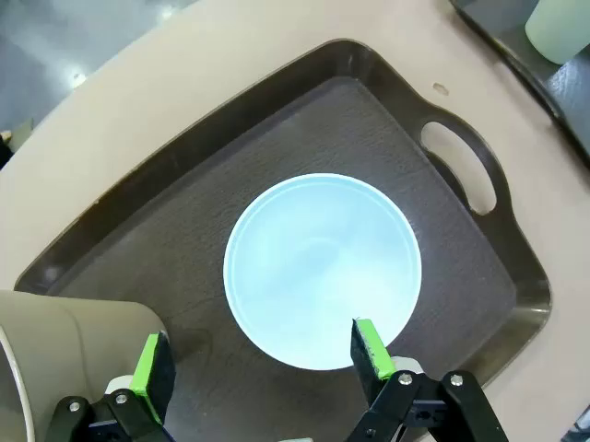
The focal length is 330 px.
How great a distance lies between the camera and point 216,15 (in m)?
0.293

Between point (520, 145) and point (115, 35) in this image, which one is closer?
point (520, 145)

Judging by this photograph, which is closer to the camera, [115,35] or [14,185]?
[14,185]

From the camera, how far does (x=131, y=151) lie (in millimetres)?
272

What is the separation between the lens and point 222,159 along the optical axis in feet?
0.853

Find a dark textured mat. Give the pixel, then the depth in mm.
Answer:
(167, 231), 253 mm

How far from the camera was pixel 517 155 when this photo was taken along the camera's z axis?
0.251 m

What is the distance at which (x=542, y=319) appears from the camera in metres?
0.200

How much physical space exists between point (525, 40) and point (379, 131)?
0.776 feet

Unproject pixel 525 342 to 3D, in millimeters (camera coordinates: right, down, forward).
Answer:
(181, 86, 198)

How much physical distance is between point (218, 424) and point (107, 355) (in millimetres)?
123

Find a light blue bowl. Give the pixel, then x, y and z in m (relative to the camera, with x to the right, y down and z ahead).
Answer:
(323, 271), at (0.021, 0.025, 0.196)

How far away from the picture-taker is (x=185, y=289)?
246 mm

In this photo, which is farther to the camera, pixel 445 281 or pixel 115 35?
pixel 115 35

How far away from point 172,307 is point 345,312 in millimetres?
134

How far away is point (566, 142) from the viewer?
0.249 meters

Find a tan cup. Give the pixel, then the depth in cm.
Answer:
(64, 342), 12.0 cm

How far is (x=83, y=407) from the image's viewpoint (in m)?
0.084

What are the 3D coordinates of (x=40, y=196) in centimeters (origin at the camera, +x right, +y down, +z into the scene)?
(-25.2, -3.3, 27.5)

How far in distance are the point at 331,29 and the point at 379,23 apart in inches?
1.97
